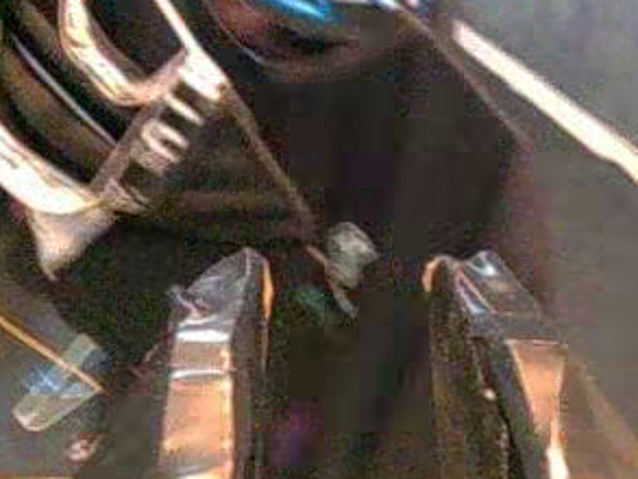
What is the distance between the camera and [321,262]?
0.48 metres

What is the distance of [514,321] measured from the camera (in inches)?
3.49

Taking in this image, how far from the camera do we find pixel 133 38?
1.630 feet

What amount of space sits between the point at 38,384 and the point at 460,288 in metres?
1.22

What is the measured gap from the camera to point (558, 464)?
0.07 meters

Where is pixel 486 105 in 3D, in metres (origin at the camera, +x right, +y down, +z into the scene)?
(0.082, -0.067, 0.438)

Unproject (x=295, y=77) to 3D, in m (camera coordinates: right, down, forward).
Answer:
(-0.014, -0.088, 0.470)

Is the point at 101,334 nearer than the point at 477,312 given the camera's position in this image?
No

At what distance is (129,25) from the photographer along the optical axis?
1.634 feet

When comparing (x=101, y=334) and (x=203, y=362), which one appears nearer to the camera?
(x=203, y=362)

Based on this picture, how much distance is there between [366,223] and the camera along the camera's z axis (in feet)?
1.55

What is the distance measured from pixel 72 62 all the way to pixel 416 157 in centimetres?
19.9

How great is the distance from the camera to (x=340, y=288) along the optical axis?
1.591ft

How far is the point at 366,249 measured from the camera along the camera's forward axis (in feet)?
1.56

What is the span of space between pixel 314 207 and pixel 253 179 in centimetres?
8.4

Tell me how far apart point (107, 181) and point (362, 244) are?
0.14 metres

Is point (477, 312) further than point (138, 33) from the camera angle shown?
No

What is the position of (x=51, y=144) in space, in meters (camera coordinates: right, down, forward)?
(-0.155, -0.055, 0.495)

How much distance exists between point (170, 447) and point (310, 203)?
0.41 metres

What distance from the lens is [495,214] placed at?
1.444 feet
